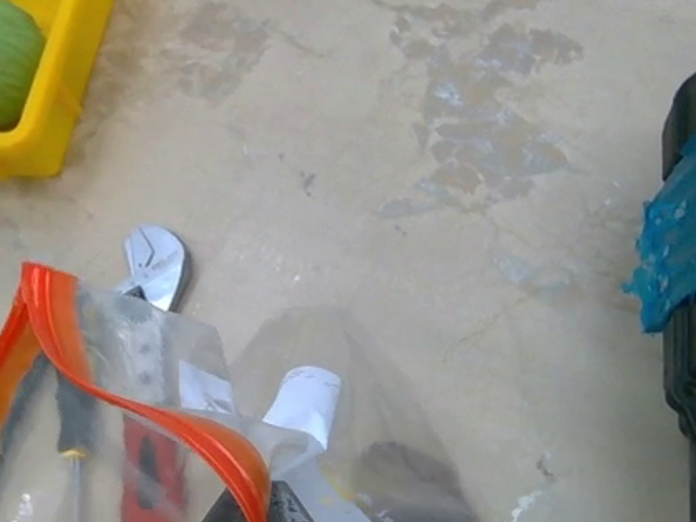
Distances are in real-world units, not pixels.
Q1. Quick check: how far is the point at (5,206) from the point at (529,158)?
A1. approx. 36.1 centimeters

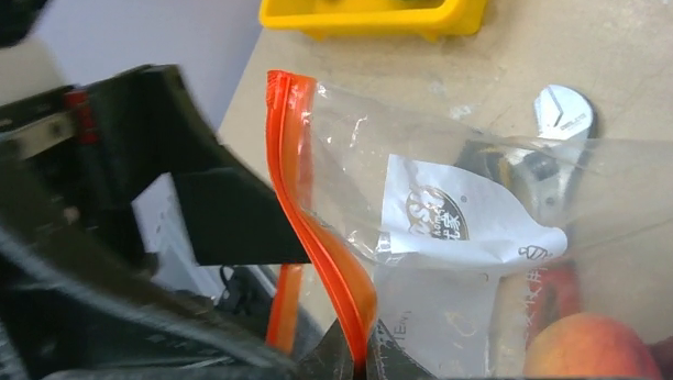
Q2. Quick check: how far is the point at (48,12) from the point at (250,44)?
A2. approx. 23.0 centimeters

